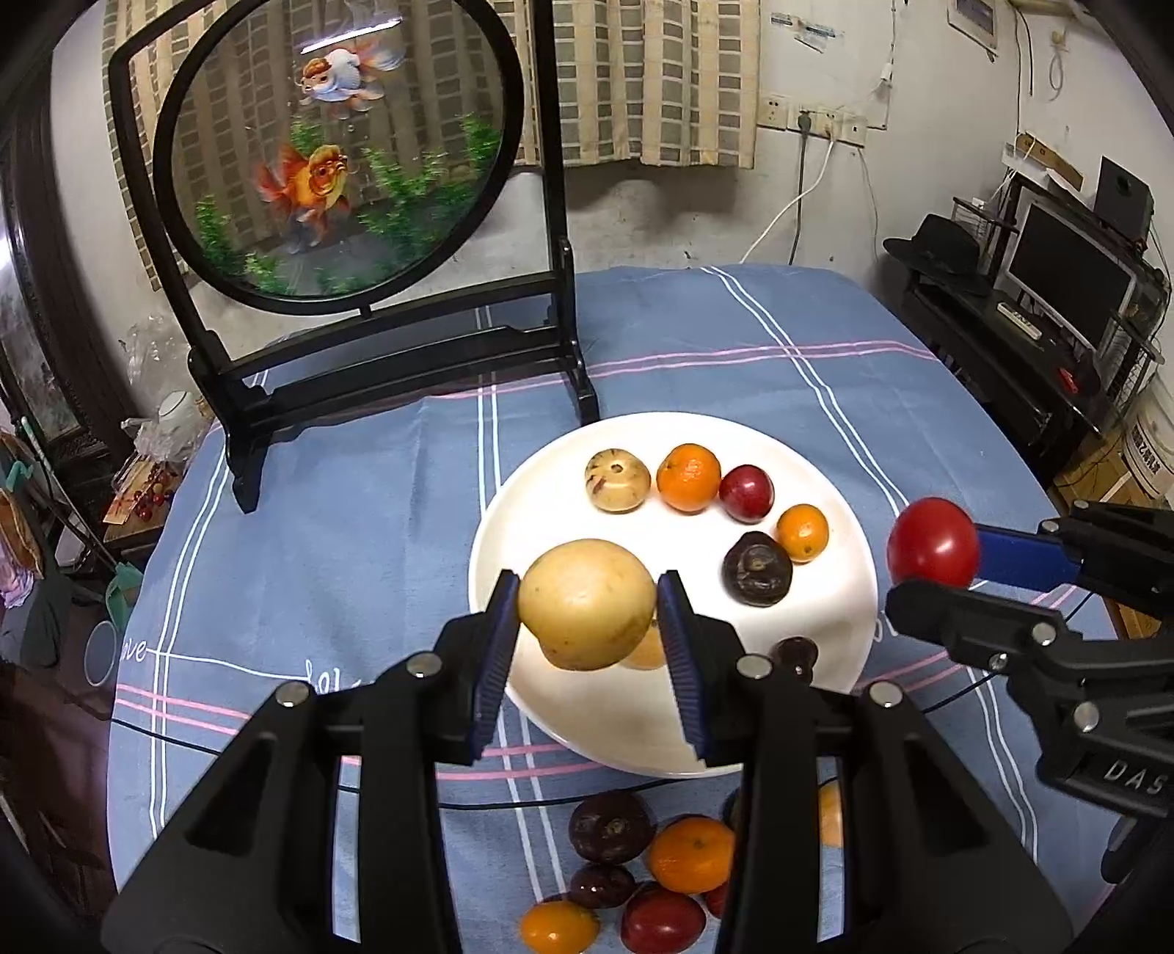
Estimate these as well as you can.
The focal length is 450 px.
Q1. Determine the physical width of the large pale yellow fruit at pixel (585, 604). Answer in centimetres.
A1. around 3.3 centimetres

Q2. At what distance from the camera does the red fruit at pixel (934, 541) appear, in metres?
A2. around 0.093 metres

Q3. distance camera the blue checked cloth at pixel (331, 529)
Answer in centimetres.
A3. around 31.6 centimetres

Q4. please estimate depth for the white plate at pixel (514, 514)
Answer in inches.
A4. around 11.6 inches

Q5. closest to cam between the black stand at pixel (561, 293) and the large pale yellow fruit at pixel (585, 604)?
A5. the large pale yellow fruit

